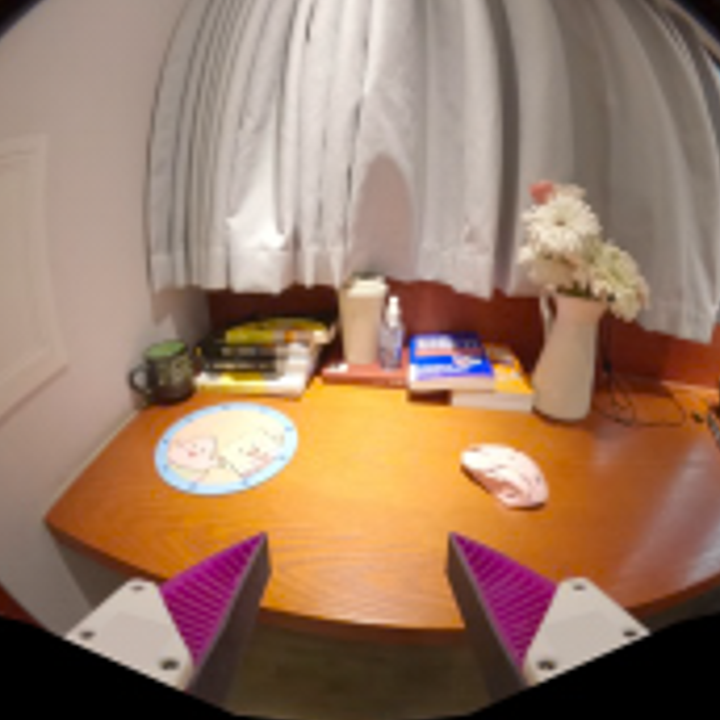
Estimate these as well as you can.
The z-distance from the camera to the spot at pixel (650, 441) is 19.5 inches.
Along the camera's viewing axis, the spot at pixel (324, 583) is 11.9 inches out.
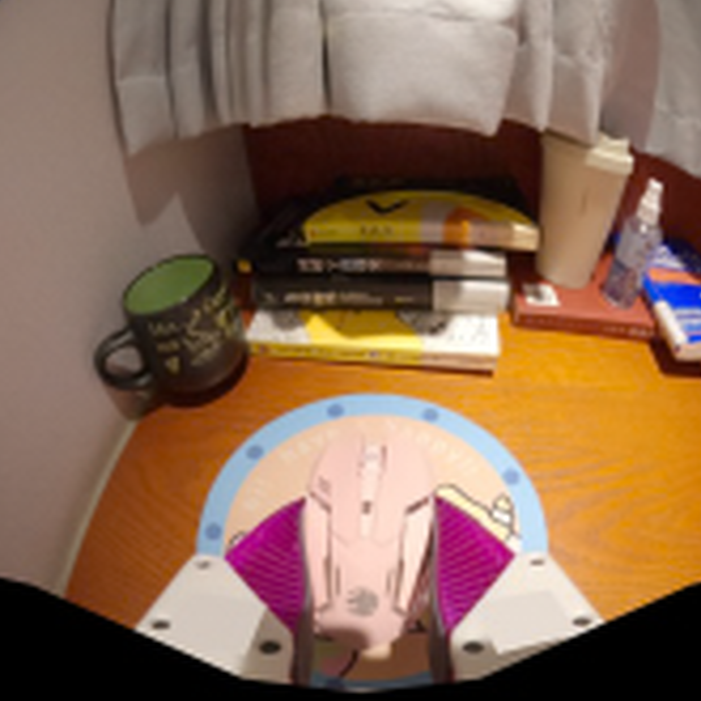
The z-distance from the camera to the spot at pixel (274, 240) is 13.3 inches.
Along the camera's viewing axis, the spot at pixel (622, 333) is 11.5 inches out.
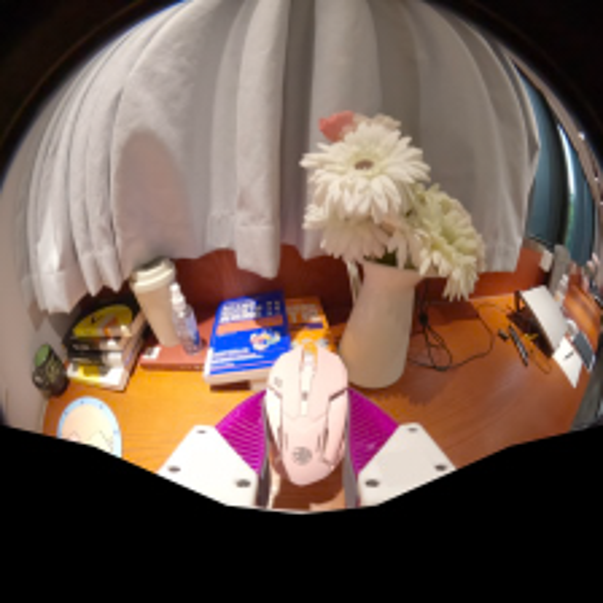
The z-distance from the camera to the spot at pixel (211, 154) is 13.0 inches.
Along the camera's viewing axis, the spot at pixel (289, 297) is 20.6 inches out.
